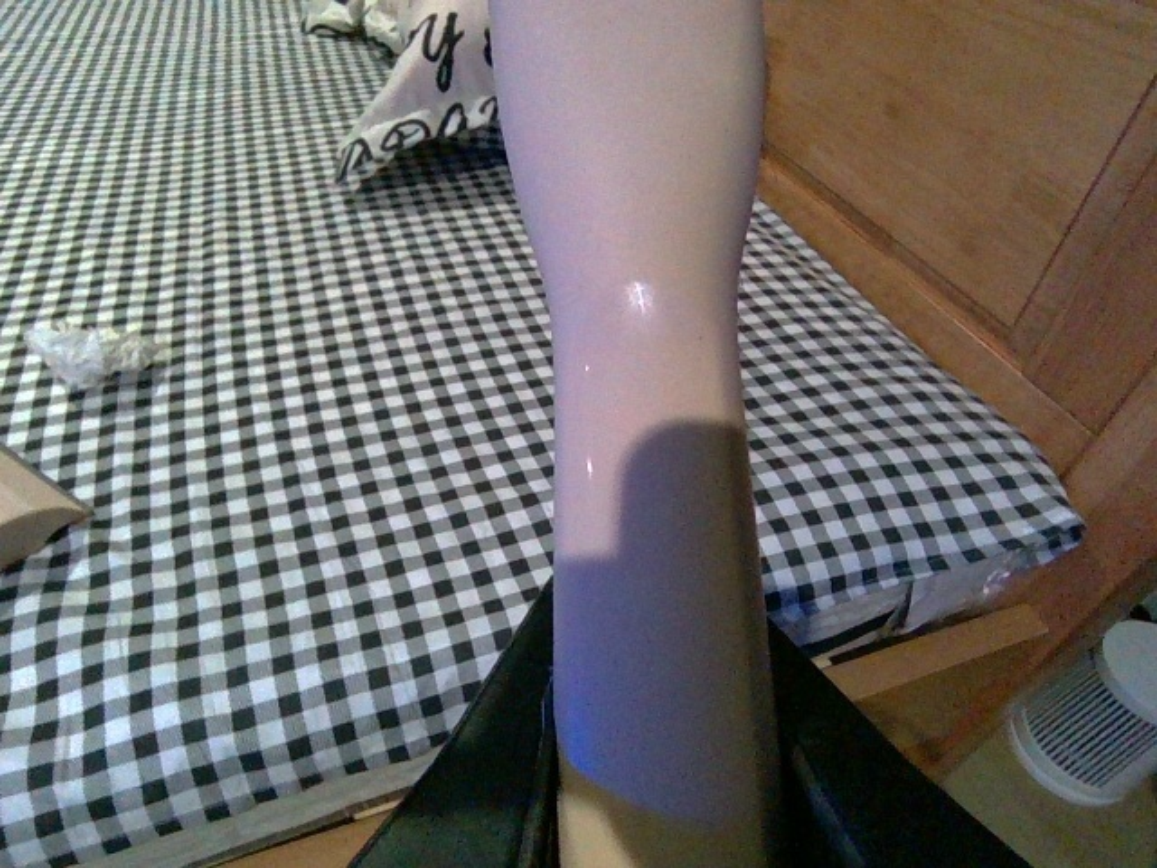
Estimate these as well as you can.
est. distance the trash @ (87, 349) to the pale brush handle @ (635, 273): 20 in
